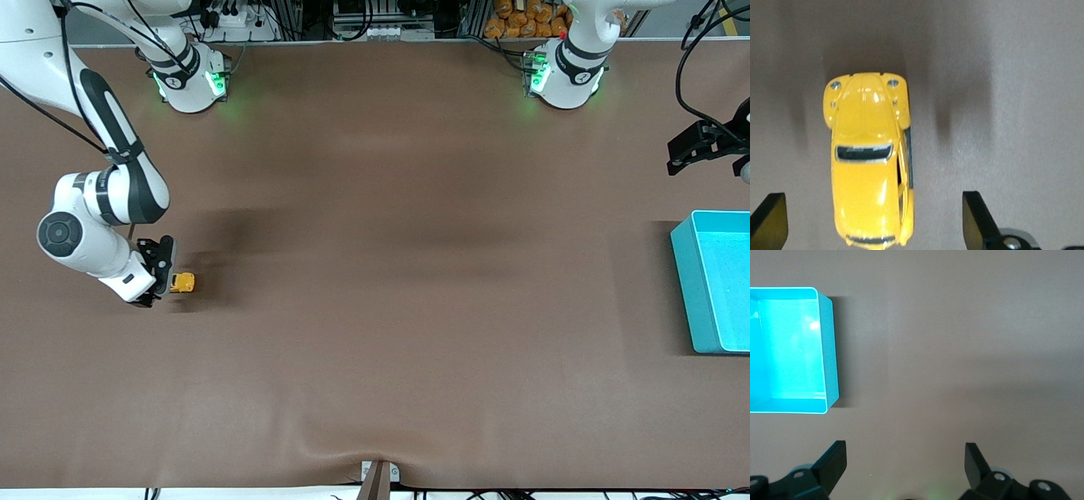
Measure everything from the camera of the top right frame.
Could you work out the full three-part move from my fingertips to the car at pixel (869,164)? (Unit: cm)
0.1 to the left / 2.4 up / 1.5 back
